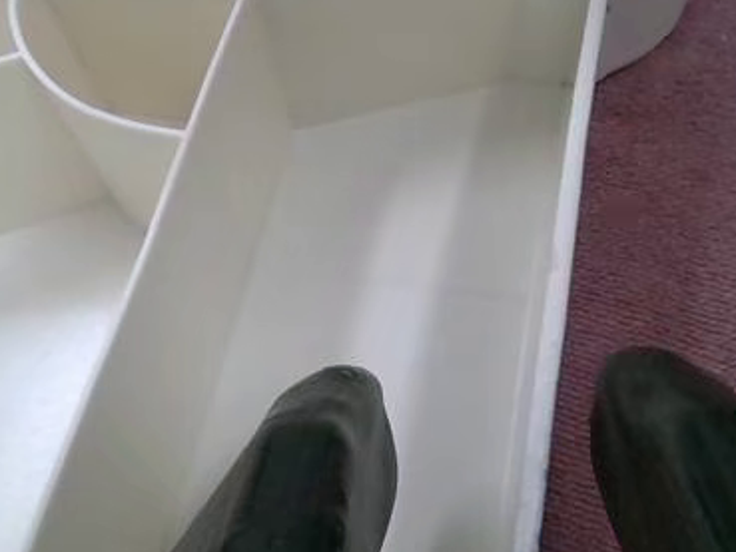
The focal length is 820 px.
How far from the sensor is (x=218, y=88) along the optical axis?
0.463 ft

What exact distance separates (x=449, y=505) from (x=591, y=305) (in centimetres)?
4.3

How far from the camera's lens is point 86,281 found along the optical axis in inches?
6.23

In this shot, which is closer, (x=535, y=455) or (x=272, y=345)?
(x=535, y=455)

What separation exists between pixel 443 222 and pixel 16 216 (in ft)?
0.27

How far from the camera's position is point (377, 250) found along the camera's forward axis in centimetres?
15.4

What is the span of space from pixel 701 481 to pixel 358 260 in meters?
0.10

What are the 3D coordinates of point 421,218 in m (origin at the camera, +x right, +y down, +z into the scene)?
(0.011, -0.011, 0.156)

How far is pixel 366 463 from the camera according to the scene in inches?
3.08

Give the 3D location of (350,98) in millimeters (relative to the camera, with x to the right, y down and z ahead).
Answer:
(-3, -36, 168)

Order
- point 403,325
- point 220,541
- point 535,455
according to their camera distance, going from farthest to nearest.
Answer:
point 403,325 → point 535,455 → point 220,541

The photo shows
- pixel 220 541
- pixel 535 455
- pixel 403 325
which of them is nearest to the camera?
pixel 220 541

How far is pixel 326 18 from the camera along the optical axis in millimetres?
154

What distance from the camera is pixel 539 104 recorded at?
0.546 feet

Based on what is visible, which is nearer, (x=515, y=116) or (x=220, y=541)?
(x=220, y=541)

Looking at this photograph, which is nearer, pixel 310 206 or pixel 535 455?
pixel 535 455

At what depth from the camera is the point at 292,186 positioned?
6.50 inches

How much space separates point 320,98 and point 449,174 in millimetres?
31

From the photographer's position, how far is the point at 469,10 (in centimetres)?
15.6

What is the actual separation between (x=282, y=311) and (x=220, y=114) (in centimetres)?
3.6

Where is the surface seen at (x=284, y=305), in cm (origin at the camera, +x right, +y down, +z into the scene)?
(-1.5, 0.6, 14.9)

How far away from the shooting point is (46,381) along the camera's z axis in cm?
14.7

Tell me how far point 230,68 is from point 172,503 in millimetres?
74
